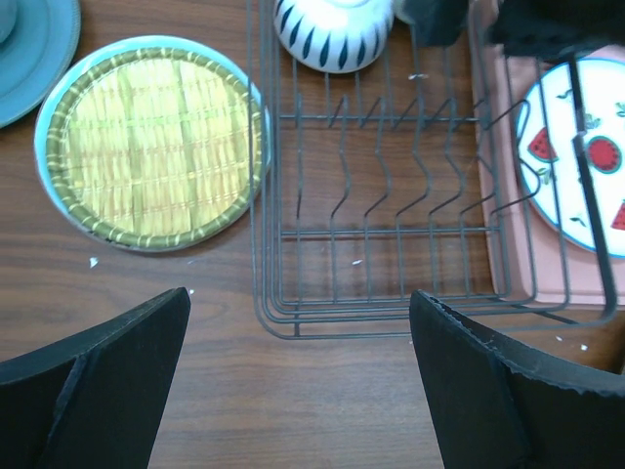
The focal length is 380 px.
Question: Estimate the real-world distance between point (498, 94) and point (192, 211). [cm] Number only.
Answer: 30.6

Question: Of point (416, 64) and point (193, 395), is the latter farther from the camera?
Answer: No

Question: How far from the camera would you say point (105, 31) is? [cm] Number only.
Answer: 36.2

Question: How far into the scene is point (105, 268), counting from the camera? [cm] Number only.
Answer: 32.8

Question: Give me the range from the camera to point (498, 94). [cm] Number only.
Answer: 36.4

